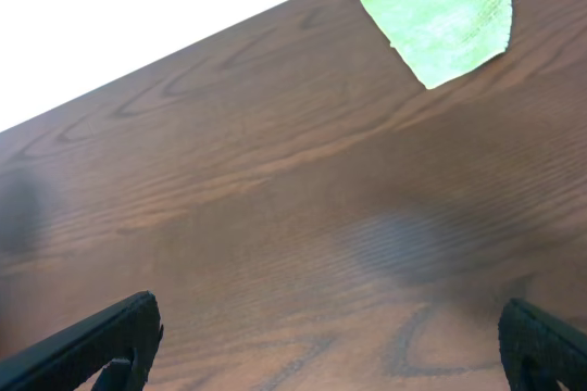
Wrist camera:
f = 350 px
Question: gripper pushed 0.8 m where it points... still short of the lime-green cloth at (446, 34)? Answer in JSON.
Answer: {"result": false}

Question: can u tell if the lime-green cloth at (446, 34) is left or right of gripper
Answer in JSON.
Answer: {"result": "right"}

